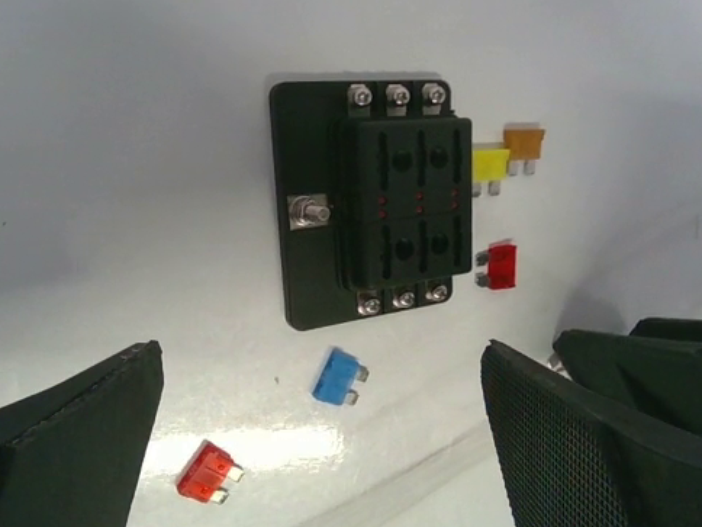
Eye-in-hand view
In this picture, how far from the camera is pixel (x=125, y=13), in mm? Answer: roughly 165 millimetres
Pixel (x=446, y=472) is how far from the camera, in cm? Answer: roughly 25.3 centimetres
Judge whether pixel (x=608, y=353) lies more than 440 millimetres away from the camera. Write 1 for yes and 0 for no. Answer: 0
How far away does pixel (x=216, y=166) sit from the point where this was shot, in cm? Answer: roughly 18.5 centimetres
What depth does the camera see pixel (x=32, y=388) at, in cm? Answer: roughly 16.8 centimetres
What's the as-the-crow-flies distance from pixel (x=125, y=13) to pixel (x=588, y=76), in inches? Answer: roughly 7.6 inches
